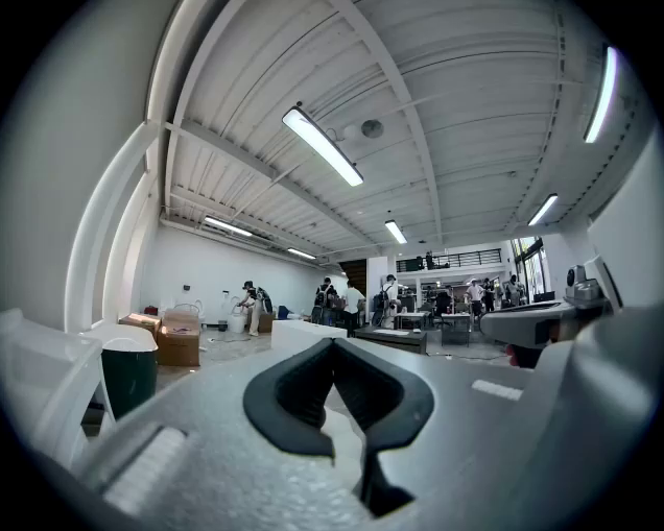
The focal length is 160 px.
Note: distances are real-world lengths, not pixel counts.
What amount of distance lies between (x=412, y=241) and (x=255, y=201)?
13.239 ft

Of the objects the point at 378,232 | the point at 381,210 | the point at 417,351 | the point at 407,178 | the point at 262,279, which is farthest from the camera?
the point at 262,279

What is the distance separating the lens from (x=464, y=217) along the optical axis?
105.22 inches

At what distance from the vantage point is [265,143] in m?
1.489

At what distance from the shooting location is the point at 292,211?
296.7 cm

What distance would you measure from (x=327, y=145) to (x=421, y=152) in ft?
3.395

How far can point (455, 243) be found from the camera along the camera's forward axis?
3615mm

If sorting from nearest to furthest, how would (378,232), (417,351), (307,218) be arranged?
1. (417,351)
2. (307,218)
3. (378,232)

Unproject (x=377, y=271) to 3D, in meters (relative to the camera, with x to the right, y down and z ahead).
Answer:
(1.421, 0.197, 4.825)

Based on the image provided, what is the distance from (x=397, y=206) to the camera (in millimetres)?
2617

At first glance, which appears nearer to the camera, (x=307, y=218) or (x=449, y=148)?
(x=449, y=148)

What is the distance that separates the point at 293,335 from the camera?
2543 mm

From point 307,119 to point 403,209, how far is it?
2.285m

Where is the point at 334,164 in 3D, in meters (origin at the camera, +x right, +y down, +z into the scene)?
(0.031, -1.079, 1.502)

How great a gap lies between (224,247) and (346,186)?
360.1 centimetres

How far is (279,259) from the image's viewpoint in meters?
5.104

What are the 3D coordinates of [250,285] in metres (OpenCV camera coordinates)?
(-2.176, 0.533, 3.889)

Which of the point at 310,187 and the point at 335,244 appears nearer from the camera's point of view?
the point at 310,187

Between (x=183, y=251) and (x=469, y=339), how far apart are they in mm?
7333

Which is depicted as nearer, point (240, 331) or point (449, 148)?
point (449, 148)

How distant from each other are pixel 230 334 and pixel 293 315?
1.837 meters

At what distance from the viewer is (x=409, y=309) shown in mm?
4062

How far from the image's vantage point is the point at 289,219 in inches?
129.38
